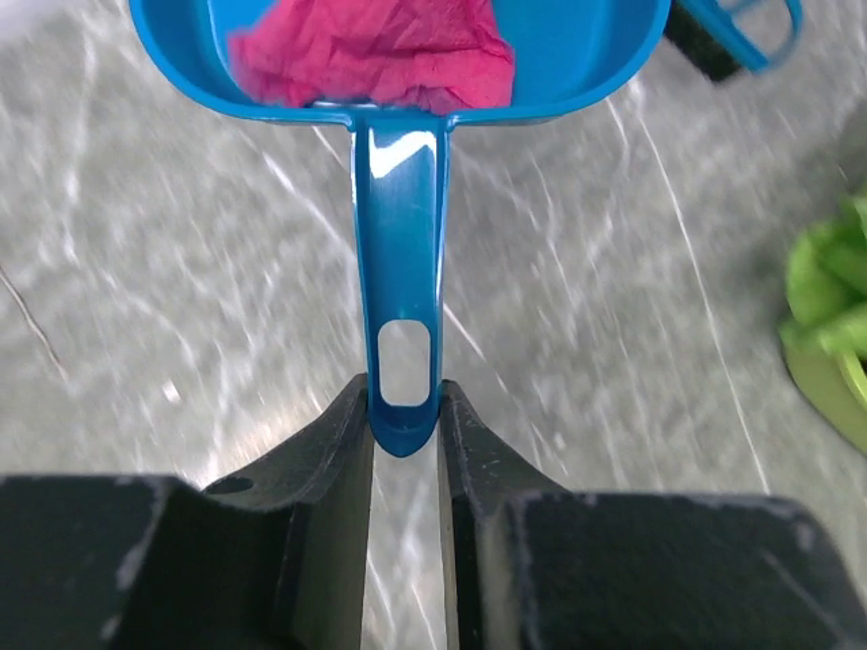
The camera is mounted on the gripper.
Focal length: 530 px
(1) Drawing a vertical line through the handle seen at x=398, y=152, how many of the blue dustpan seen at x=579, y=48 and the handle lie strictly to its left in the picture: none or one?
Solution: None
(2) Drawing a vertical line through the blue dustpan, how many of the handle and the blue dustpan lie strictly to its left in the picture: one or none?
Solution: One
